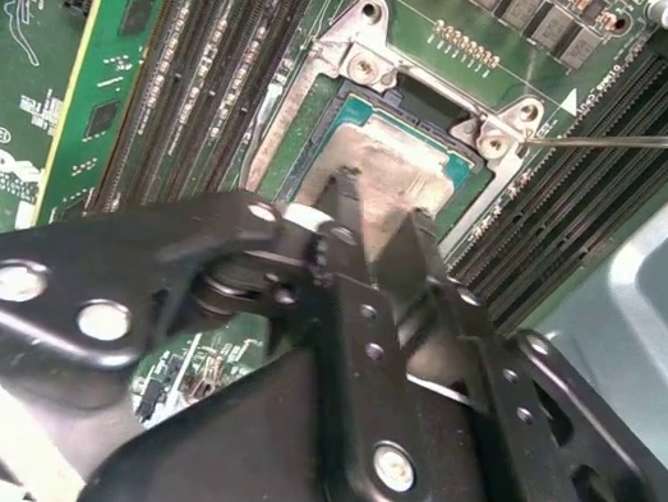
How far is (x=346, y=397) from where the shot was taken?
0.226 feet

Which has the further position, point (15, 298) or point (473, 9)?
point (473, 9)

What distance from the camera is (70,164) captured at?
0.136m

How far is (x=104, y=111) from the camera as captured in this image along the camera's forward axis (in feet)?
0.444

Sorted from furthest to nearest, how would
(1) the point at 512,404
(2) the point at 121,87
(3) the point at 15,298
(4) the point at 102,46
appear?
1. (2) the point at 121,87
2. (4) the point at 102,46
3. (1) the point at 512,404
4. (3) the point at 15,298

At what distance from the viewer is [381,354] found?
0.081 m

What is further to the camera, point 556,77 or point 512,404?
point 556,77

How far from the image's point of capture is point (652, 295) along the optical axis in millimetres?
166

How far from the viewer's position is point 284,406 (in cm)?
7.1

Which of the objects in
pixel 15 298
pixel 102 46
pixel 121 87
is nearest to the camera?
pixel 15 298

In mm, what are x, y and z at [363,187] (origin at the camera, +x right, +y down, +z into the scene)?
(9, -20, 159)

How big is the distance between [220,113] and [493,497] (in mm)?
125

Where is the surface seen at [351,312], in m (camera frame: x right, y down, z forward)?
(0.003, 0.010, 0.087)

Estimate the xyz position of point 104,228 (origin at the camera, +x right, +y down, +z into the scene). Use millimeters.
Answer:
(-37, -4, 81)

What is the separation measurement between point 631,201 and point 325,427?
5.86 inches

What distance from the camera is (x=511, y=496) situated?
0.228ft

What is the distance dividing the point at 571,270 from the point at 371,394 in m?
0.141

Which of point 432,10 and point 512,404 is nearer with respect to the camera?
point 512,404

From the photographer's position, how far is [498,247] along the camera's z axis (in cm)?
17.9

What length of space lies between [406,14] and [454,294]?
77 millimetres

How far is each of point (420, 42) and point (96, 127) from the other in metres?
0.092

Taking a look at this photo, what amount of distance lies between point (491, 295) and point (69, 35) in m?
0.163

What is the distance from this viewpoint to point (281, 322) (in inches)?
4.15
